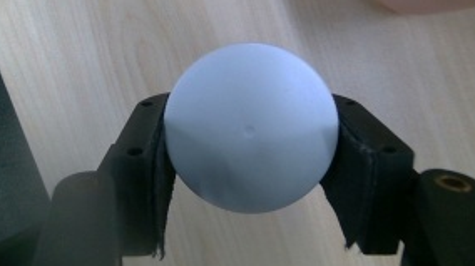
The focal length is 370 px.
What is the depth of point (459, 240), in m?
0.052
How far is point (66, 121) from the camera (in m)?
0.182
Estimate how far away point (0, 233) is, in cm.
25.6
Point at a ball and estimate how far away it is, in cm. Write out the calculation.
Location: (250, 114)
Endpoints: (164, 127), (337, 127)
Size in the image = 337 - 164 = 173 px
Real size ≈ 3.7 cm
Depth = focal length × real size / size in the image = 370 × 3.7 / 173 = 7.9 cm
